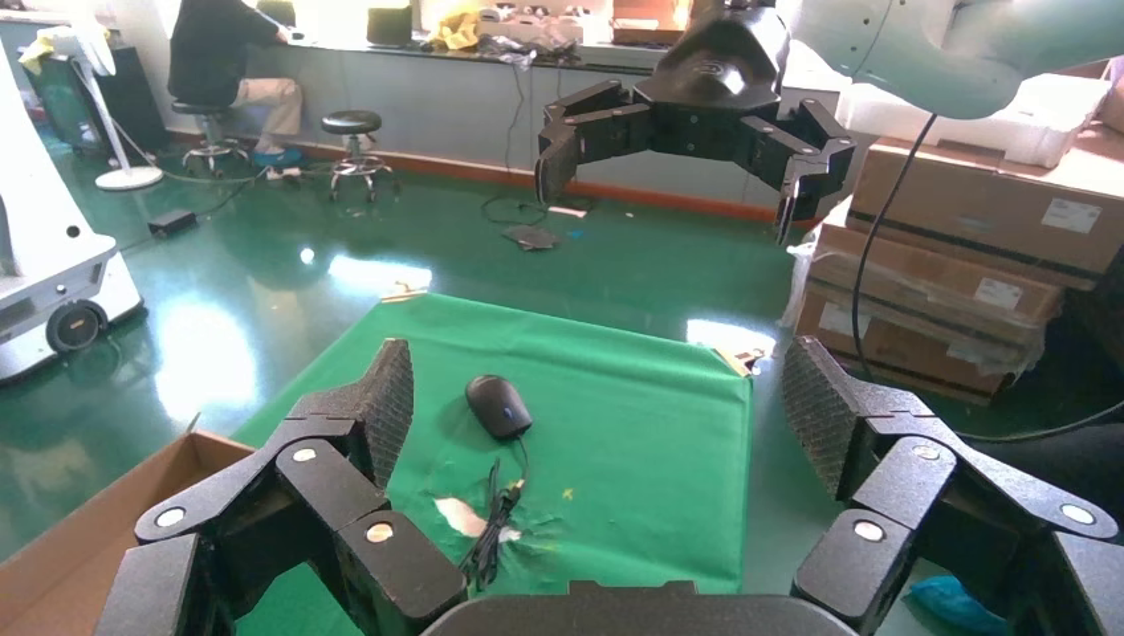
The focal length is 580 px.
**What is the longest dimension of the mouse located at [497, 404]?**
approximately 9.2 cm

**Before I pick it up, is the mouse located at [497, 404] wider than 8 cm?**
no

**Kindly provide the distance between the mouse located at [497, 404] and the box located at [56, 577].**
approximately 43.7 cm

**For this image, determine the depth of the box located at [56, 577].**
approximately 51.2 cm

